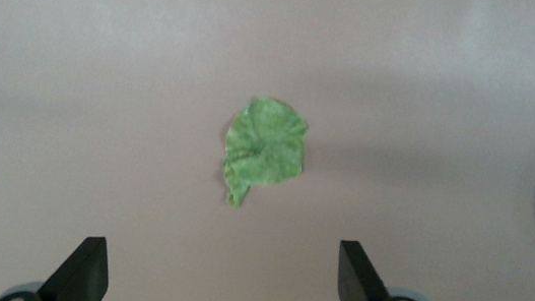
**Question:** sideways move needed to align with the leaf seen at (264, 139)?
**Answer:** right by 1.2 inches

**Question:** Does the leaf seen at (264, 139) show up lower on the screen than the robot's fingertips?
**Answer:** no

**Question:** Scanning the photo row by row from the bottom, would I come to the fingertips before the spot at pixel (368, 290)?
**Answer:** no

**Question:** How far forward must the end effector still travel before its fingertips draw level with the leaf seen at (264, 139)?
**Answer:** 13.2 inches

